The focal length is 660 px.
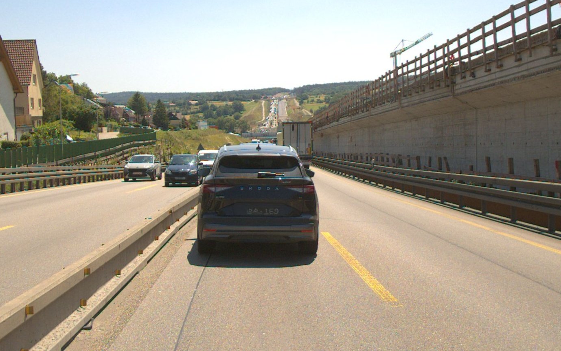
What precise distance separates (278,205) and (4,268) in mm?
3731

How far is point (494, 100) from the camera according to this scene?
25654mm

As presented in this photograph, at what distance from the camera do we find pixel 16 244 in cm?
1081

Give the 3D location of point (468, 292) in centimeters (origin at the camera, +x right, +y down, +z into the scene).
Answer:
(209, 124, 742)

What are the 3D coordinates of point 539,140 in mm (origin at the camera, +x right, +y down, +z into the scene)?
(8796, -1149, 22604)

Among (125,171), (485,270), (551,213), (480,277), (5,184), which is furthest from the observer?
(125,171)

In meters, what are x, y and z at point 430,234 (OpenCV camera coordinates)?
(2.85, 1.07, 12.60)

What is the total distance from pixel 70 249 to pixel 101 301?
4414 millimetres

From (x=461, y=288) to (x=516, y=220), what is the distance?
27.7 ft

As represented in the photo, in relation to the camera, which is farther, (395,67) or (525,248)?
(395,67)

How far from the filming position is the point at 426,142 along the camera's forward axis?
36.8m

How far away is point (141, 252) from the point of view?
8.55m

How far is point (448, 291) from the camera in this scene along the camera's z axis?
24.3 ft

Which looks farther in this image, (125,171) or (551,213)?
(125,171)

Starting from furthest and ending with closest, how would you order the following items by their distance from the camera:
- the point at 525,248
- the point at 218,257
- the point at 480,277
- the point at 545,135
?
the point at 545,135, the point at 525,248, the point at 218,257, the point at 480,277

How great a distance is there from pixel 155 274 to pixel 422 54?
2669 centimetres

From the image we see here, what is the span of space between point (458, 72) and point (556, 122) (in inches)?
251

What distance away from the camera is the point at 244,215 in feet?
29.1

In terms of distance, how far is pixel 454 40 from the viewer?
27458 millimetres

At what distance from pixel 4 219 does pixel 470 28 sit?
18.4 m

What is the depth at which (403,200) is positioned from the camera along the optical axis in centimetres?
2164

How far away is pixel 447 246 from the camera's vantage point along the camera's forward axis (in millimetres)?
10806

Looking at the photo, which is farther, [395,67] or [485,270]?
[395,67]
